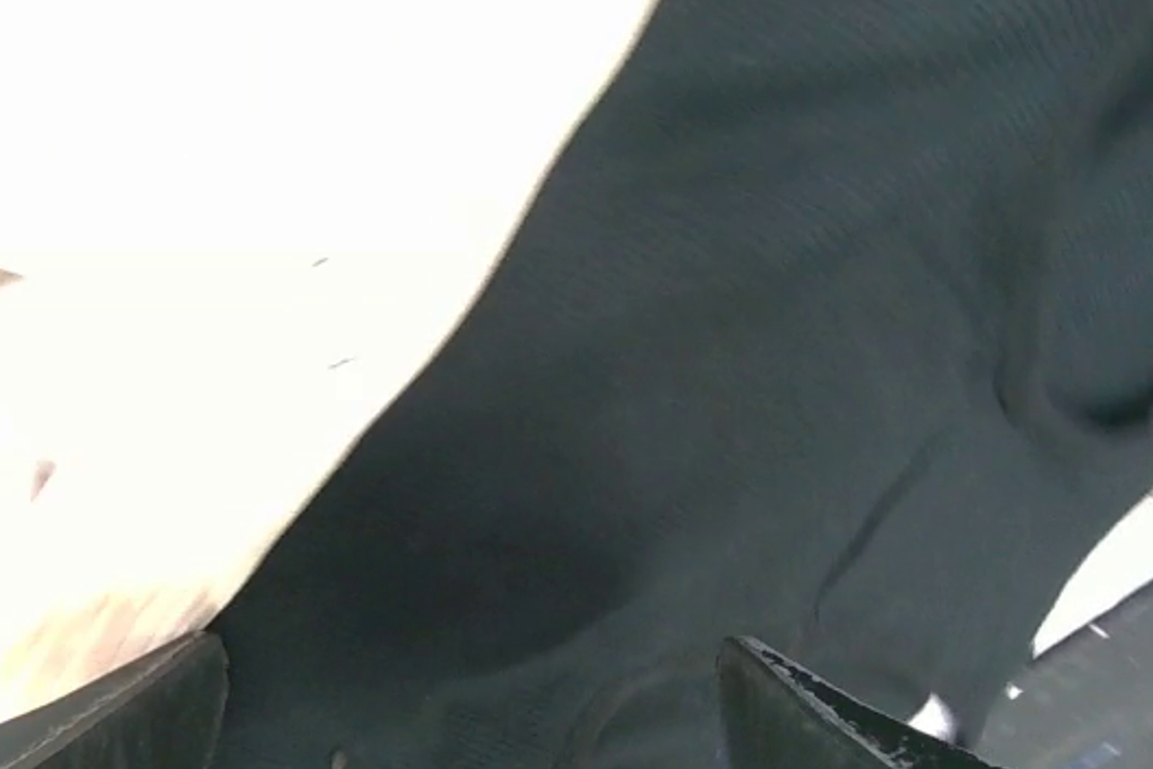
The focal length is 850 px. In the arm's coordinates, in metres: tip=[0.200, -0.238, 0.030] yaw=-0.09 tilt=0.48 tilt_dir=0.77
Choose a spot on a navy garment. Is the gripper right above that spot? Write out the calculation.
Navy garment: pixel (824, 352)
Where the gripper would land: (447, 607)
Offset right in the image: about 0.074 m
Offset up in the image: about 0.043 m
Image right, in the arm's axes = (cos(yaw), sin(yaw)) = (cos(-0.09), sin(-0.09)) = (0.996, -0.090)
Image up, in the arm's axes = (-sin(yaw), cos(yaw)) = (0.090, 0.996)
Move = offset right * image right + offset up * image up = 0.074 * (0.996, -0.090) + 0.043 * (0.090, 0.996) = (0.078, 0.036) m
Target = tip + move = (0.200, -0.238) + (0.078, 0.036) = (0.278, -0.202) m
Length of the move = sqrt(0.078^2 + 0.036^2) = 0.086 m
Lined up (within 0.02 m)? 0.086 >= 0.02, so no
